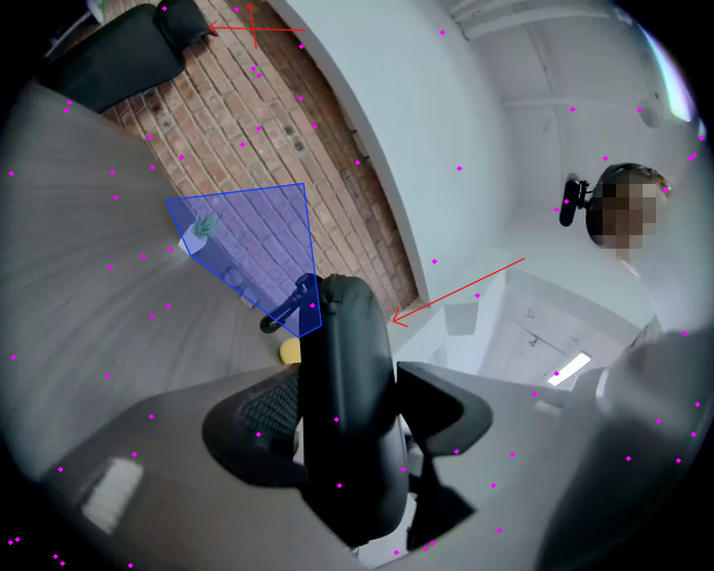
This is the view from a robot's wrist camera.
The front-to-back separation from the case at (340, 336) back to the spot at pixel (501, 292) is 1031 mm.
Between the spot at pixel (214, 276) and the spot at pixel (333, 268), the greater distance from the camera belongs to the spot at pixel (333, 268).
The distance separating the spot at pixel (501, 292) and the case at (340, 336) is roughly 1614 mm.
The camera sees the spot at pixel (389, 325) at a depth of 1070 mm.
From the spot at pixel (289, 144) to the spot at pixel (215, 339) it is 643 mm.
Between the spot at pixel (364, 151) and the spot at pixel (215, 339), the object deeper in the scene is the spot at pixel (364, 151).
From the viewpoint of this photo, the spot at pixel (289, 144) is 479 mm away.
